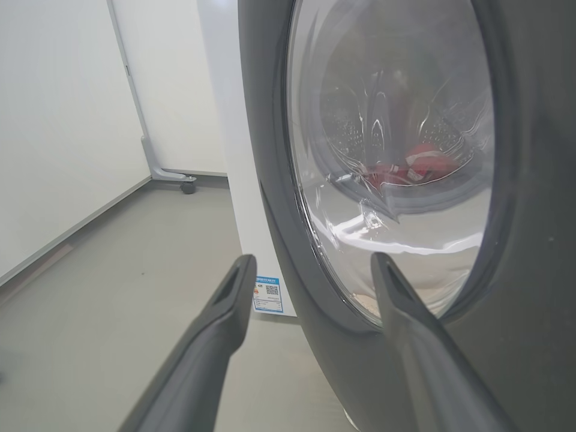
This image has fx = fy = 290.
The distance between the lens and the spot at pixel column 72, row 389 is 46.5 centimeters.
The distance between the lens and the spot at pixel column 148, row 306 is 61.6 centimeters.
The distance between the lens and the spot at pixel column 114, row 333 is 55.4 centimeters.
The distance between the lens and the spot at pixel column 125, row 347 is 53.7 centimeters.
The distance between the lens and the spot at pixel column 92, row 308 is 58.9 centimeters.
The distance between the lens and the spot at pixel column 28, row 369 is 47.5 centimeters.
